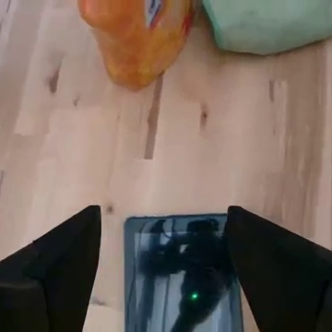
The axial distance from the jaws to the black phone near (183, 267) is 16.1 centimetres.
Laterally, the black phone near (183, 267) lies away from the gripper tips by 3.4 centimetres to the right.
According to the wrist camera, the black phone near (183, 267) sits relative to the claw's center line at 14.8 centimetres down.
